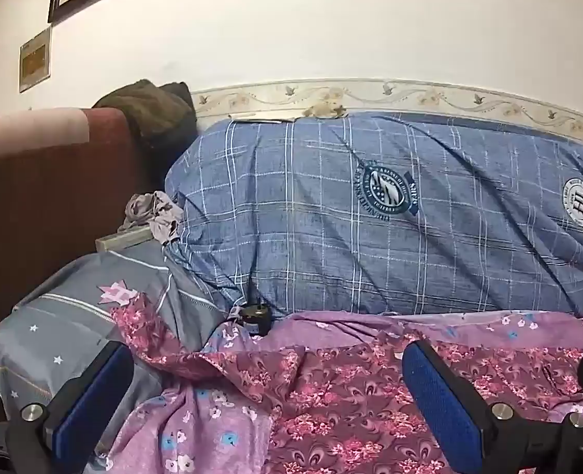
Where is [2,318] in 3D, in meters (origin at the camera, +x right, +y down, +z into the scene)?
(-0.557, 0.152, 0.417)

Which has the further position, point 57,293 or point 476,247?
point 476,247

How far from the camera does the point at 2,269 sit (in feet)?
1.39

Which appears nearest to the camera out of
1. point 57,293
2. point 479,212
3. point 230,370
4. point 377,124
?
point 230,370

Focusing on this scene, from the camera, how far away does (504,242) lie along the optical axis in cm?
60.3

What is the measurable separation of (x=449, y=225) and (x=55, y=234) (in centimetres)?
85.9

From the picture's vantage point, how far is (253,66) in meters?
0.92

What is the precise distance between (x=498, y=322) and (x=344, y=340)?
361mm

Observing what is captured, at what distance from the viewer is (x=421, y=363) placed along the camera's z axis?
0.10 m

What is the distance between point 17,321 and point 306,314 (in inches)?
22.83

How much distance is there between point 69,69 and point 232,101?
0.86 m

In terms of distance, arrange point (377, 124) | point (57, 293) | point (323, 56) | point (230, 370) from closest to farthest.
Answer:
point (230, 370) → point (57, 293) → point (377, 124) → point (323, 56)

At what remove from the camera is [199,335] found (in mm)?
574

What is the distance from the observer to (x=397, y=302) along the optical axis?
65.1 centimetres

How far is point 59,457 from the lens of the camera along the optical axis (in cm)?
4.7

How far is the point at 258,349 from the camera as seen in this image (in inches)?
22.50

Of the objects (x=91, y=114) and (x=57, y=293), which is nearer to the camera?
(x=57, y=293)

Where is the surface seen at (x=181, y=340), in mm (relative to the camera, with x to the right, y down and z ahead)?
(-199, 189, 540)

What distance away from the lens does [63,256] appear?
0.58 meters

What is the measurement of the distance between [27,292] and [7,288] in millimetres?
54

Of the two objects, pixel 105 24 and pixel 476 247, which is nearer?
pixel 476 247

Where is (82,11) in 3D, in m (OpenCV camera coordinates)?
(-0.914, -1.050, 0.944)

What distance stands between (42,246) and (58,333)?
0.24 m
